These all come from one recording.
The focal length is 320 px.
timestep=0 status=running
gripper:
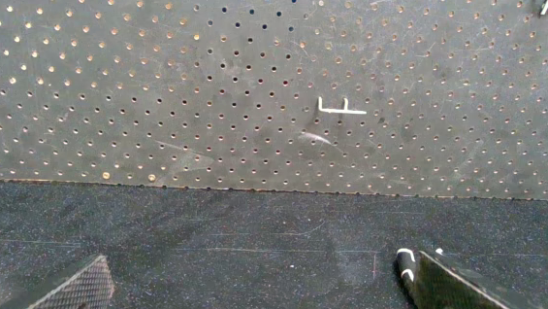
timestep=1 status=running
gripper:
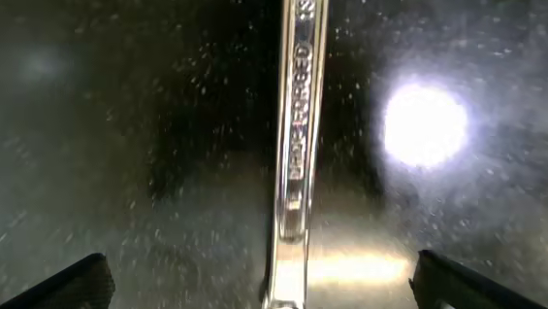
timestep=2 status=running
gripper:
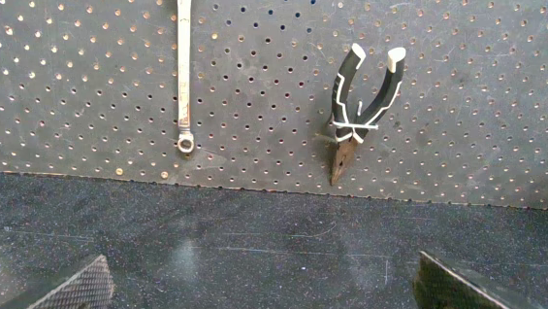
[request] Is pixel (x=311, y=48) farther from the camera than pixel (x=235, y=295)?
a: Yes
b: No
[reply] a
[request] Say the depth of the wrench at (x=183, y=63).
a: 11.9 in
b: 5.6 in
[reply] a
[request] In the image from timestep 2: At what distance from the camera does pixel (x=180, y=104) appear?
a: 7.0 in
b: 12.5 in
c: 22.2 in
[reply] b
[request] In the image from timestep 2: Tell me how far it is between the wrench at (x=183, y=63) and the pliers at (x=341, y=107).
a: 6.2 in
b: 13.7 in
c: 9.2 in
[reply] a
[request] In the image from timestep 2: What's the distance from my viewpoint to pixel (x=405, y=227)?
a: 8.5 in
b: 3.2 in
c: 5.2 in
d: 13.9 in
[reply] d
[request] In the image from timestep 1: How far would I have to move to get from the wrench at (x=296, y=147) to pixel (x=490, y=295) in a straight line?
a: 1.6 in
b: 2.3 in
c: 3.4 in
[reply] b
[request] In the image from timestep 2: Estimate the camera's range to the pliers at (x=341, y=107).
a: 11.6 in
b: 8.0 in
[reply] a
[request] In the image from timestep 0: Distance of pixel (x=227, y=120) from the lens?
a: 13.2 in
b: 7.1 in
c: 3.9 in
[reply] a
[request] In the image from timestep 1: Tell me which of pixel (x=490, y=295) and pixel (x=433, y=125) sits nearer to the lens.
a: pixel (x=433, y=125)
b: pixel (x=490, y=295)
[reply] b
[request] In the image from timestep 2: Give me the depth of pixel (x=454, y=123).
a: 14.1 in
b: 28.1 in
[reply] a
